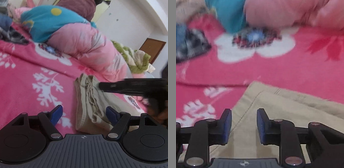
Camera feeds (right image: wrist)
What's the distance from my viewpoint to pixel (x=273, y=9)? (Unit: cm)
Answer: 38.8 centimeters.
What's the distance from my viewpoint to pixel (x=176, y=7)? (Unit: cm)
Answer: 61.3 centimeters.
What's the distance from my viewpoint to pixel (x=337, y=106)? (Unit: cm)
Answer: 19.1 centimeters.
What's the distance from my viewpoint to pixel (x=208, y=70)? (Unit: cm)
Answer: 36.7 centimeters.
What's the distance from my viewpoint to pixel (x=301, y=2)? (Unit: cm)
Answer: 36.3 centimeters.
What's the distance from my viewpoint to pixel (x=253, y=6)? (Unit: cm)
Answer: 40.5 centimeters.
